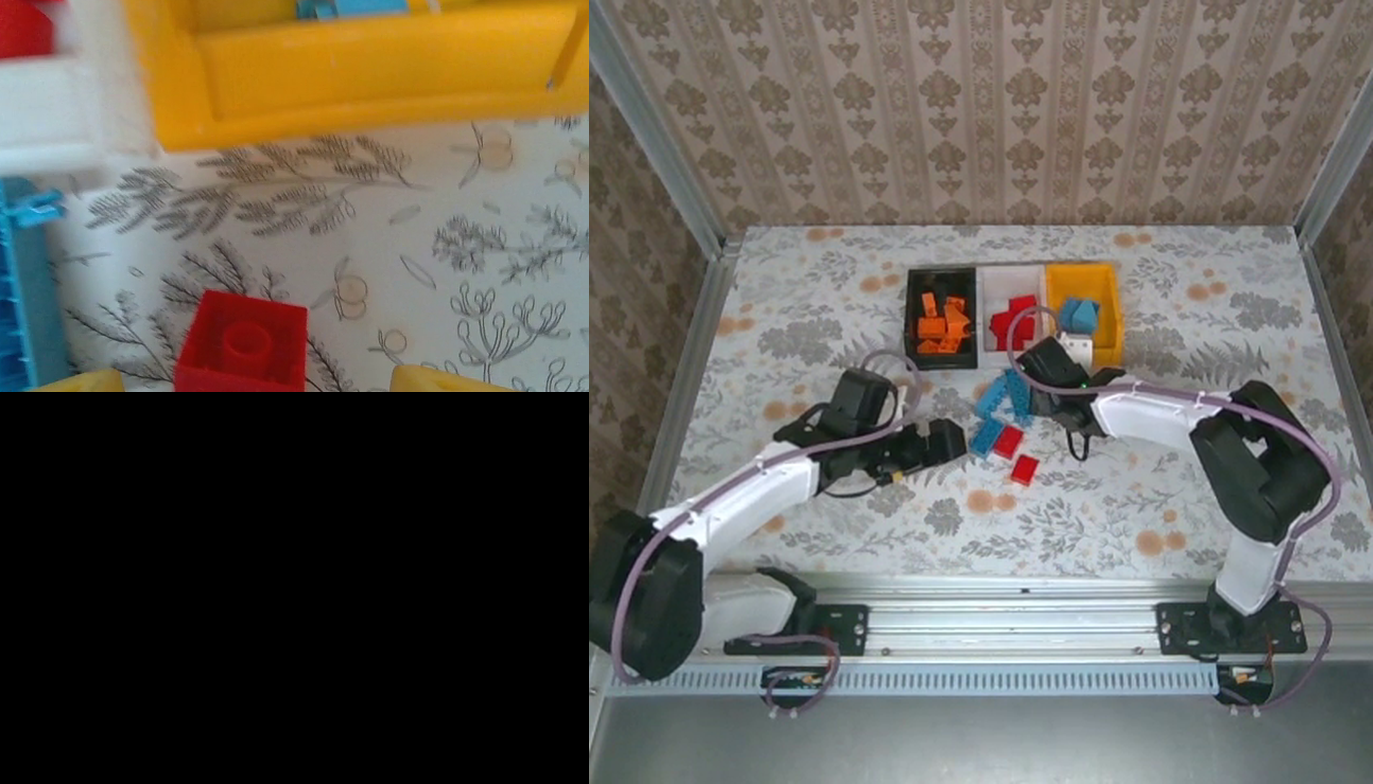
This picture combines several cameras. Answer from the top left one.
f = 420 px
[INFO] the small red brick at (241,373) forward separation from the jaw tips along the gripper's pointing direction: 0.011 m
